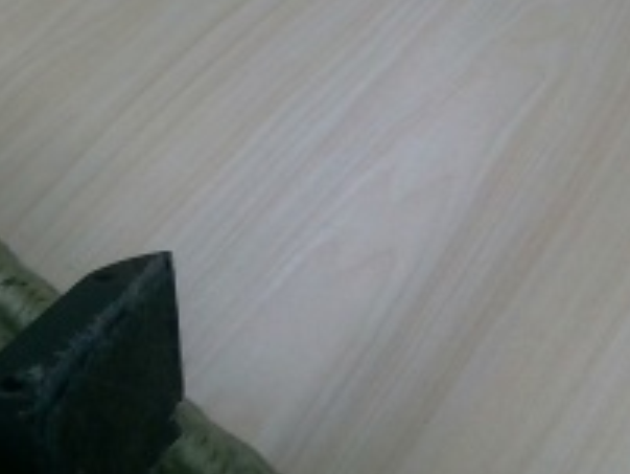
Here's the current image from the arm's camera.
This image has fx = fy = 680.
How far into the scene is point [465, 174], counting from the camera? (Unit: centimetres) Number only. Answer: 28
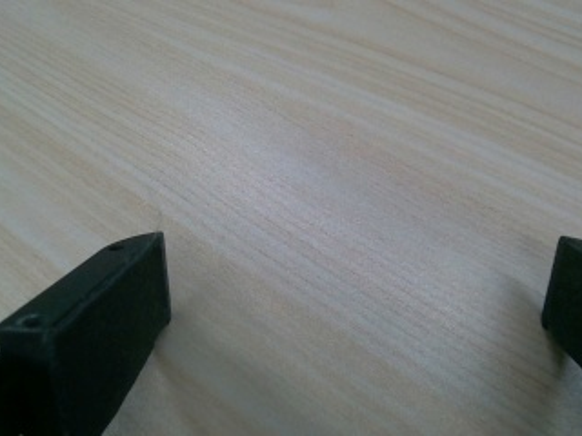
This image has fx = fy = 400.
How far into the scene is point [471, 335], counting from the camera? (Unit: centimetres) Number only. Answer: 9
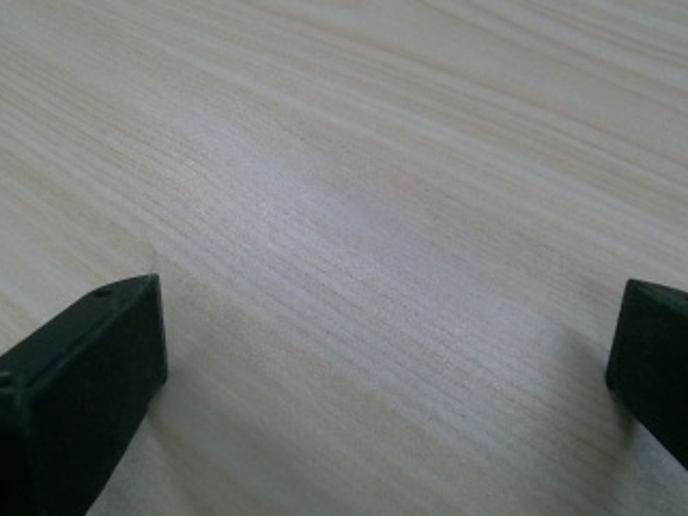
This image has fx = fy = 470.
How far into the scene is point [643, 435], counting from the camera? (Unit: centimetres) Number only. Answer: 9
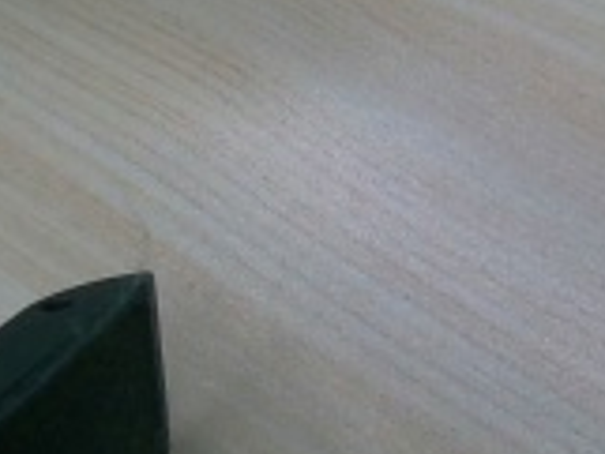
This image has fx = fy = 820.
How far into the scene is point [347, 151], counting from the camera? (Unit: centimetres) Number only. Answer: 12
